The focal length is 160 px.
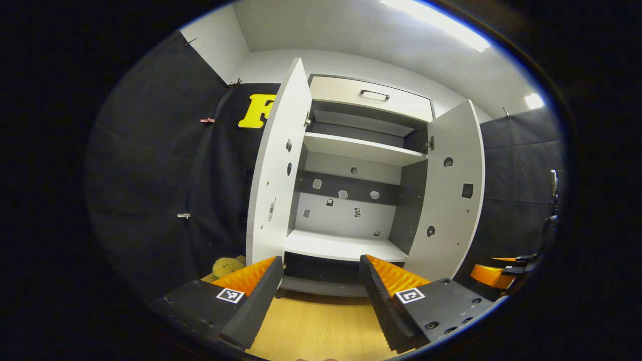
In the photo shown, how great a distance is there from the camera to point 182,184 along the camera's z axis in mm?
702

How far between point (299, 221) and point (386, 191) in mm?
503

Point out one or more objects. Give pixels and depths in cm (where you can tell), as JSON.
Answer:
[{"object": "ceiling strip", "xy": [435, 24]}, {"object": "white cabinet", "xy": [351, 175], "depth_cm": 82.3}]

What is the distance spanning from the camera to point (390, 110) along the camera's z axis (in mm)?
517

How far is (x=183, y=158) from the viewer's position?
677 millimetres

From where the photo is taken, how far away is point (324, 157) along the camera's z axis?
83.3 centimetres

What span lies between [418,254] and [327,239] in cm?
42.8

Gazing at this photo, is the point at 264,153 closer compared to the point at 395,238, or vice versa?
the point at 264,153

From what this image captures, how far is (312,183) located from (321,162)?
0.137 metres

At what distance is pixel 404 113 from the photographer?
1.671 ft

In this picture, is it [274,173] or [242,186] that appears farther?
[242,186]

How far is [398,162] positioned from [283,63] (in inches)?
50.28

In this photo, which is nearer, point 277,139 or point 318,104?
point 277,139

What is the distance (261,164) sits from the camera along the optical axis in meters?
0.277

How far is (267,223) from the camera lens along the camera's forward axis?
1.130ft

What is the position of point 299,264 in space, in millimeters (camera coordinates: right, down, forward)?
(-101, 474, 720)

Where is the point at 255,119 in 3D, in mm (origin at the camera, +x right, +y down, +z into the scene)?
(-420, -471, 921)

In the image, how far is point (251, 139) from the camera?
3.002ft
